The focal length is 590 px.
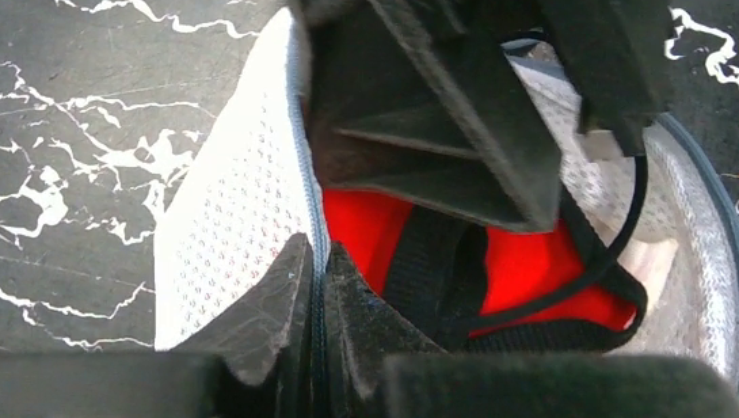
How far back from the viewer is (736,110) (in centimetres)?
26.9

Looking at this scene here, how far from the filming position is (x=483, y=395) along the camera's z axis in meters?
0.033

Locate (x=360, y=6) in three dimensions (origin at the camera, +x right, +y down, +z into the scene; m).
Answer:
(-0.002, -0.037, 0.107)

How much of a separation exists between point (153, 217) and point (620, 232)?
17.8cm

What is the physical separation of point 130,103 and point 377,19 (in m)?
0.168

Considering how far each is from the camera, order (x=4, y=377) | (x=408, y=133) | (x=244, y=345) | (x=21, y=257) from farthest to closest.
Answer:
(x=21, y=257)
(x=408, y=133)
(x=244, y=345)
(x=4, y=377)

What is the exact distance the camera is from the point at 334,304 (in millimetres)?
100

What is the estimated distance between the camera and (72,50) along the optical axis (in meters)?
0.241

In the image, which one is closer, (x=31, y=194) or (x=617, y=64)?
(x=617, y=64)

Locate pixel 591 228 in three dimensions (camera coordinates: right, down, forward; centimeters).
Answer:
(7.0, 0.6, 19.1)

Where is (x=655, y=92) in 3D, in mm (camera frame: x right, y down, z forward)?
(48, -19, 100)

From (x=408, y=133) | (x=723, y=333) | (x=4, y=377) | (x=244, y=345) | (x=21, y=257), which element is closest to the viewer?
(x=4, y=377)

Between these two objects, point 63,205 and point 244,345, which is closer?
point 244,345

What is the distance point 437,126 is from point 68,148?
0.185 meters

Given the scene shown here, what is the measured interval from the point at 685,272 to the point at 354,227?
0.098 meters

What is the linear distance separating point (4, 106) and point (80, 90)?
0.109 ft

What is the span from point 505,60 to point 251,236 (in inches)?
2.89

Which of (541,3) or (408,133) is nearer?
(541,3)

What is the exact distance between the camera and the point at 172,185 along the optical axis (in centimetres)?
24.4

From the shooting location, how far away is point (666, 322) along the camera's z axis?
18.5 centimetres

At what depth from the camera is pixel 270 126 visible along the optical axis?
140mm

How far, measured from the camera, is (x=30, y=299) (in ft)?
0.781

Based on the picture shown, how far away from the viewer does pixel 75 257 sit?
24.0 centimetres
